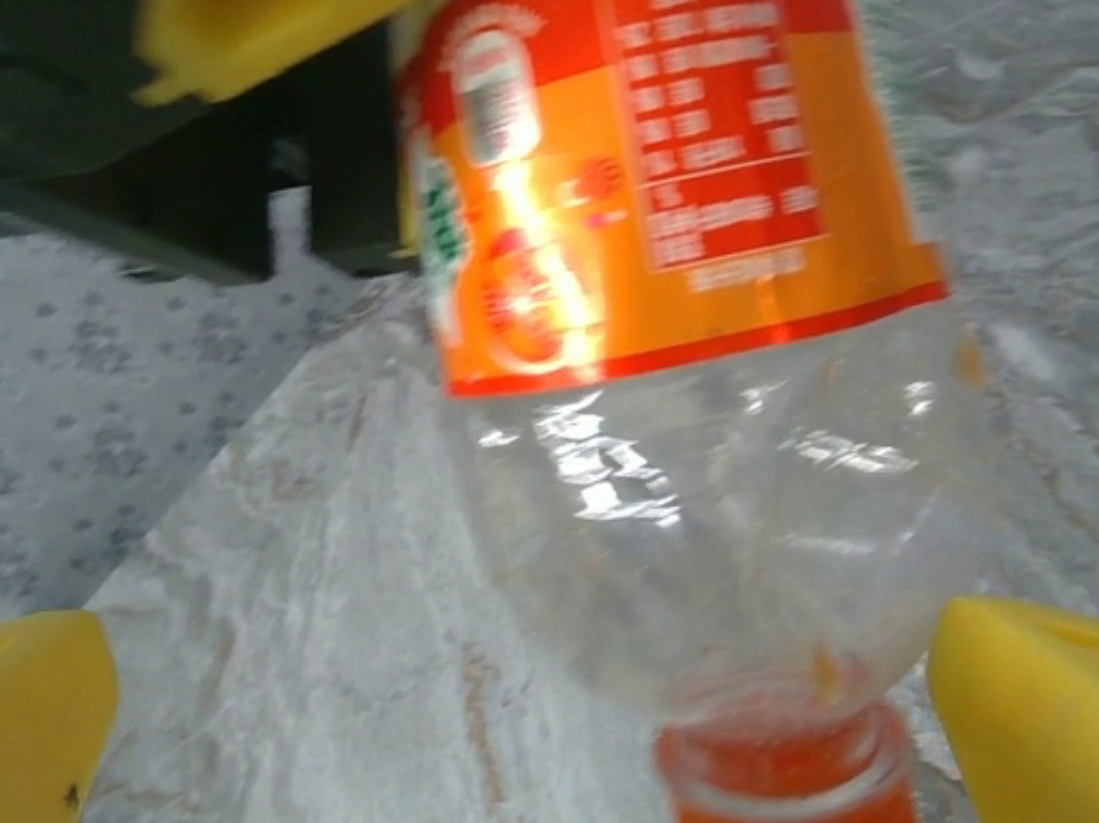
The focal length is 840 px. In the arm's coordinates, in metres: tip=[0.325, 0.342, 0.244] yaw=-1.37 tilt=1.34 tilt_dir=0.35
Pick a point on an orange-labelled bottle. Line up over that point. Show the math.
Orange-labelled bottle: pixel (683, 240)
Going straight down, the gripper lands: below the picture
Offset right in the picture ≈ 0.035 m
Offset up in the picture ≈ 0.017 m
Picture right, in the arm's axes = (cos(yaw), sin(yaw)) = (cos(-1.37), sin(-1.37)) = (0.199, -0.980)
Picture up, in the arm's axes = (-sin(yaw), cos(yaw)) = (0.980, 0.199)
Move = offset right × picture right + offset up × picture up = 0.035 × (0.199, -0.980) + 0.017 × (0.980, 0.199) = (0.024, -0.031) m
Target = tip + move = (0.325, 0.342) + (0.024, -0.031) = (0.349, 0.311) m
Length of the move = √(0.024² + (-0.031)²) = 0.039 m
Lined up already (within 0.02 m)? 0.039 ≥ 0.02, so no
